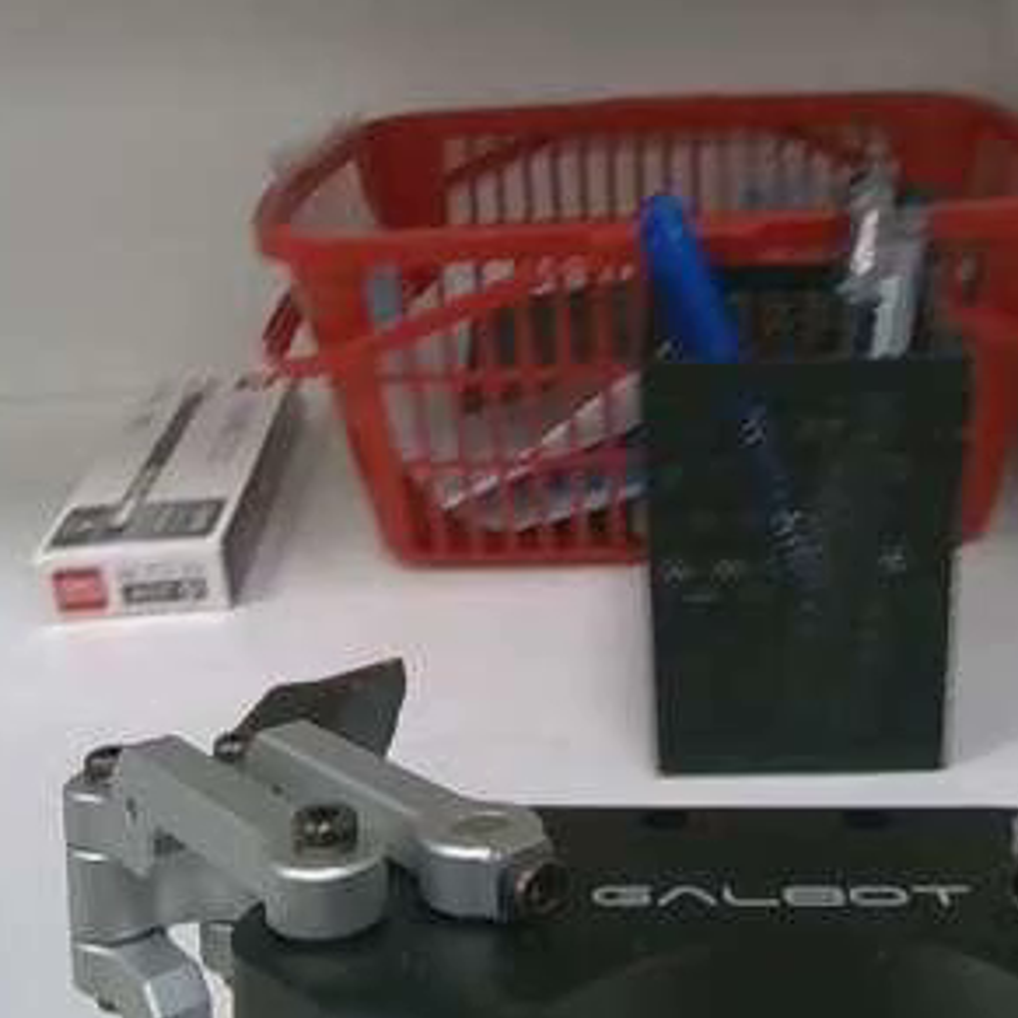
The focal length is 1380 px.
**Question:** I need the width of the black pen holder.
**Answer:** ~6.9 cm

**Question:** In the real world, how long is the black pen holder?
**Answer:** ~12.7 cm

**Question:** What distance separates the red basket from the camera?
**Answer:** ~36.9 cm

